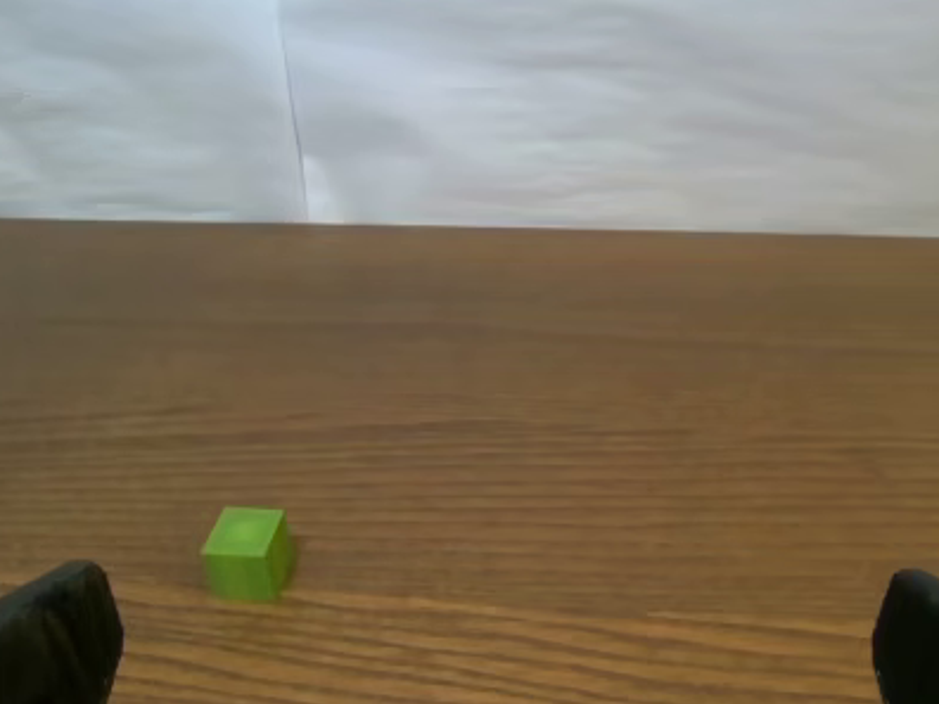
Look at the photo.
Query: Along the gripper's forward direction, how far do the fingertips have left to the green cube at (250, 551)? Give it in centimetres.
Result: 16.0
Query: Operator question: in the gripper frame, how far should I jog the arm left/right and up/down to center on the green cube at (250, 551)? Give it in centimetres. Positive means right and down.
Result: [-9.9, 13.4]
